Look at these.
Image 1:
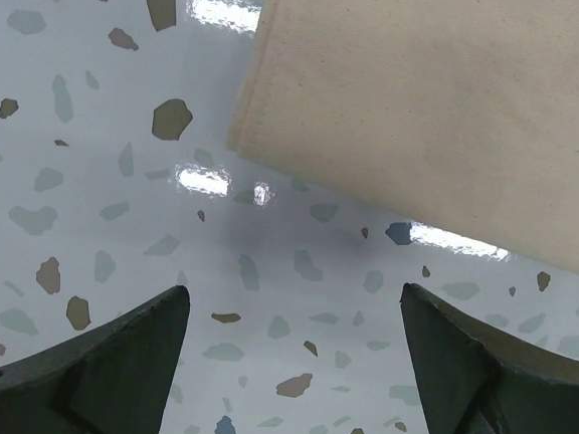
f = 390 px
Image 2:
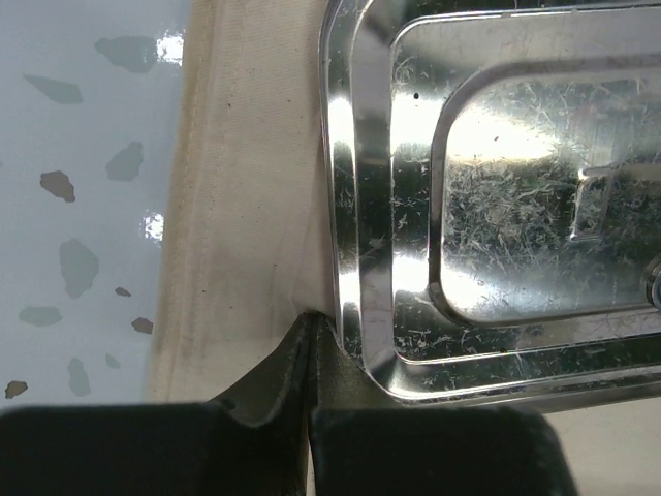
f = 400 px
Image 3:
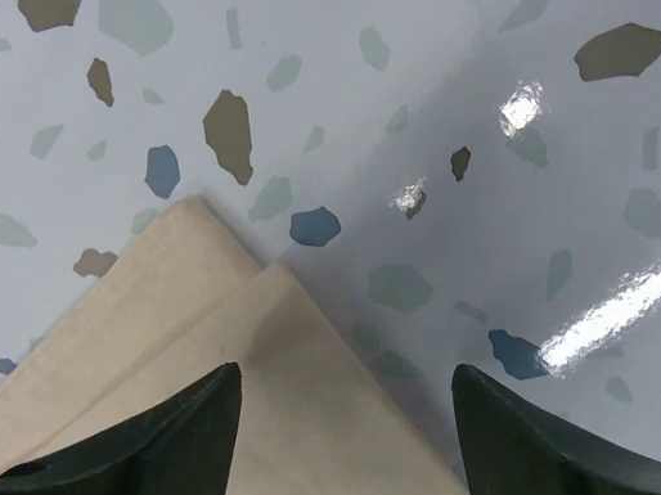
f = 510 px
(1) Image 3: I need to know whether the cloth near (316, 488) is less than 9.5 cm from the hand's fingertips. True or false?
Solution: true
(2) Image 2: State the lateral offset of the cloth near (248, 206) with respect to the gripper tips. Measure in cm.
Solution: 2.1 cm to the left
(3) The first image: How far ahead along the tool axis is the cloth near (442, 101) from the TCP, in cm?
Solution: around 5.5 cm
